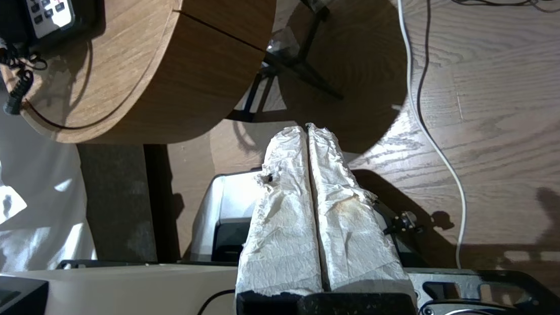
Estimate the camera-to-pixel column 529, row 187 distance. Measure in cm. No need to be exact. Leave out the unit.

68

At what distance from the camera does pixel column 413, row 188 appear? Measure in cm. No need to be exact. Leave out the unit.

79

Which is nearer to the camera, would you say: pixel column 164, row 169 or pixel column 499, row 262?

pixel column 499, row 262

